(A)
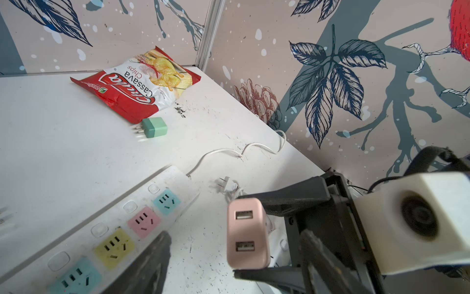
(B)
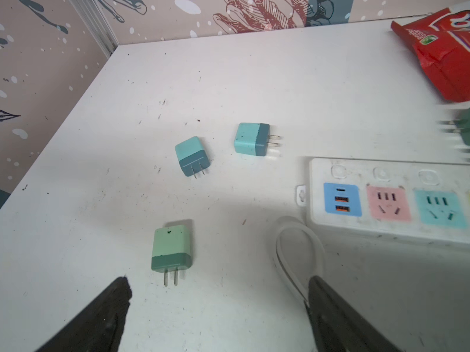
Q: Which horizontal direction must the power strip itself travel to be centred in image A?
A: right
